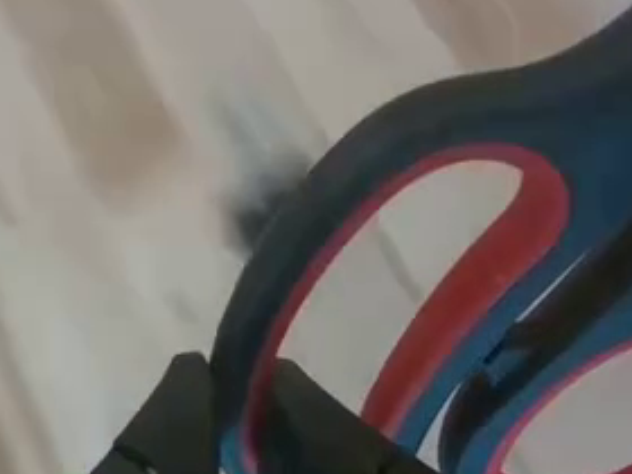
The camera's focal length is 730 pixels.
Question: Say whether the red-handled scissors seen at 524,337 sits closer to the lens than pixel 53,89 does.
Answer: Yes

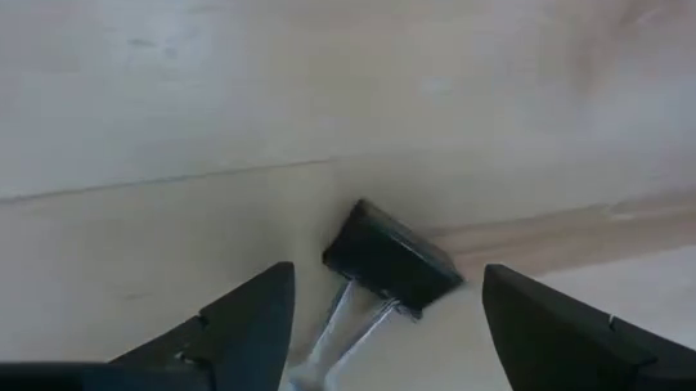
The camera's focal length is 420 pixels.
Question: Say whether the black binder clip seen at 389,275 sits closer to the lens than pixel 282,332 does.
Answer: No

